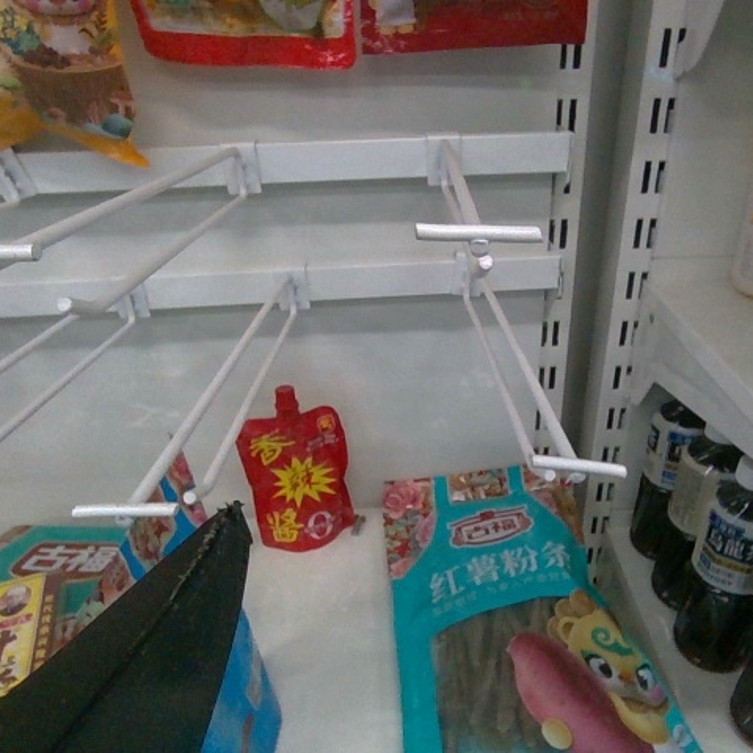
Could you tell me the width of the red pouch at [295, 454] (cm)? 9.2
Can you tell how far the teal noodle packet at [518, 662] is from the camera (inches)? 17.8
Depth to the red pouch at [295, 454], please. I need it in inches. 22.8
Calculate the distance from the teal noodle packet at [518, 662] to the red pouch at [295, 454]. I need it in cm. 26.7
